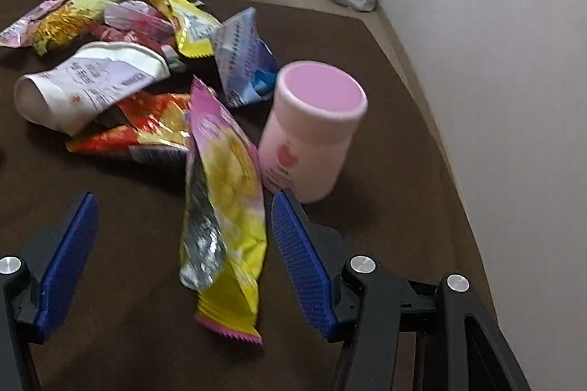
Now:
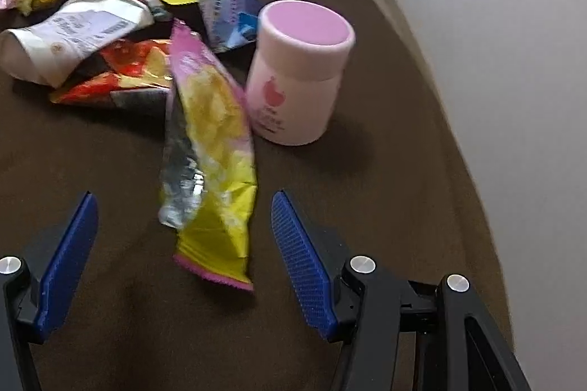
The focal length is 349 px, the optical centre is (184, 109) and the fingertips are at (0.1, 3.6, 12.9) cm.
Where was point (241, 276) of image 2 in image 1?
[251, 329]
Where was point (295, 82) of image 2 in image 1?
[308, 146]
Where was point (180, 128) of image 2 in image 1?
[198, 188]
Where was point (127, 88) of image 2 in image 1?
[145, 144]
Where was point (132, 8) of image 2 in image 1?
[150, 59]
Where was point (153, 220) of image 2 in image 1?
[172, 276]
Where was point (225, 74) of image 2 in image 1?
[241, 135]
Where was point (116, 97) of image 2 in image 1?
[134, 152]
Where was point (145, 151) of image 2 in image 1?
[161, 206]
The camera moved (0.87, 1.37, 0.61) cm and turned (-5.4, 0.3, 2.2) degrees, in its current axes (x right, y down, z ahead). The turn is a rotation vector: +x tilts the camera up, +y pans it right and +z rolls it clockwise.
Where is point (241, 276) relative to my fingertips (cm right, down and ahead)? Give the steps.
Same point in image 1: (251, 329)
Lens distortion: too large to triangulate
Estimated depth ≈ 12.9 cm
Right of the camera ≈ 2.3 cm
Down from the camera ≈ 6.8 cm
Offset = (right, down, depth) - fingertips = (2.3, 6.8, 12.9) - (0.1, 3.6, 12.9) = (2.2, 3.2, 0.0) cm
Between the fingers? no
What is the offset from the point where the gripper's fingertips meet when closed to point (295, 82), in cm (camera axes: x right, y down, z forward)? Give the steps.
Same point in image 1: (308, 146)
Lens distortion: too large to triangulate
Estimated depth ≈ 16.5 cm
Right of the camera ≈ 5.4 cm
Down from the camera ≈ -1.3 cm
Offset = (right, down, depth) - fingertips = (5.4, -1.3, 16.5) - (0.1, 3.6, 12.9) = (5.3, -4.9, 3.6) cm
Between the fingers? no
